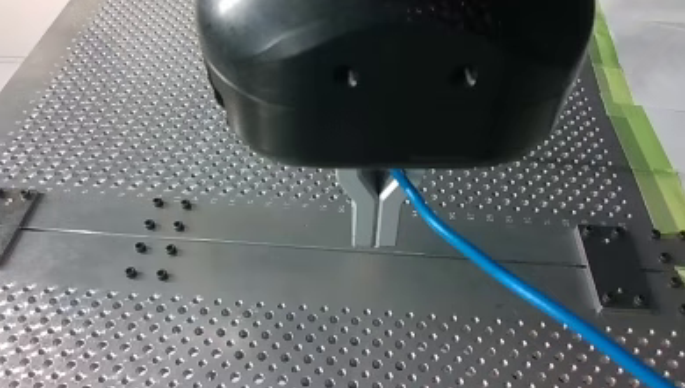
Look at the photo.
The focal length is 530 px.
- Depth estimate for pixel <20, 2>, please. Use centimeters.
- 86.7 cm
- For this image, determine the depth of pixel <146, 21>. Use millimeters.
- 813 mm
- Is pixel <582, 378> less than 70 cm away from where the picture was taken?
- yes
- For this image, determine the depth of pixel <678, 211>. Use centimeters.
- 58.9 cm
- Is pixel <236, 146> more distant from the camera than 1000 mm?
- no
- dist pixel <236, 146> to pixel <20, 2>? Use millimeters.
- 522 mm
